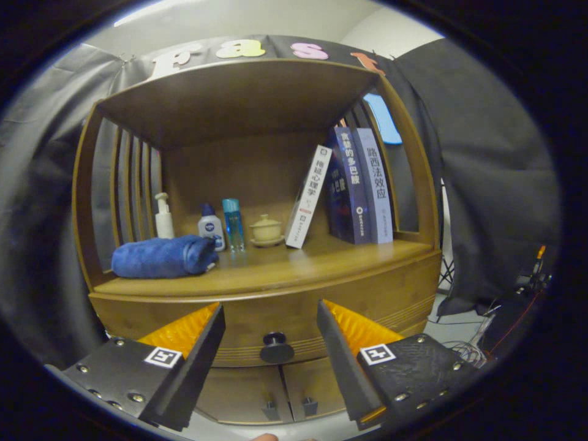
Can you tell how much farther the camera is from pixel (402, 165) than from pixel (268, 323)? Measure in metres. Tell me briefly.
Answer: About 0.545 m.
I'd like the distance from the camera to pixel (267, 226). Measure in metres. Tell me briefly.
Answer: 0.451 m from the camera.
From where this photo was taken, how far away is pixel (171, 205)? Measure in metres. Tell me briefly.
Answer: Around 0.503 m.
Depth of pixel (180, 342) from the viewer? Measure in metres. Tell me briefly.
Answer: About 0.073 m.
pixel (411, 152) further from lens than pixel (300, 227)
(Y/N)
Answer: N
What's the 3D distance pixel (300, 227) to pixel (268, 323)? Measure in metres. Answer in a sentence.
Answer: I get 0.239 m.
